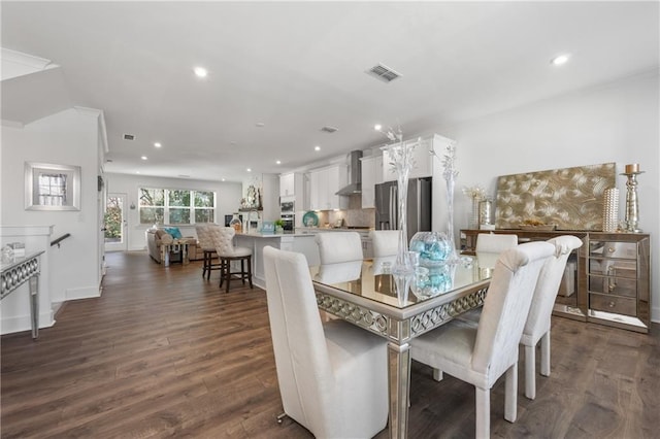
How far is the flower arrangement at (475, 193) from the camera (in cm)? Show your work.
Opposite edges: (463, 192), (485, 192)
Actual size ≈ 33.5 cm
Size in pixels = 485 - 463 = 22 px
Focal length ≈ 280 px
Distance from the camera = focal length × actual size / size in pixels = 280 × 33.5 / 22 = 426.4 cm
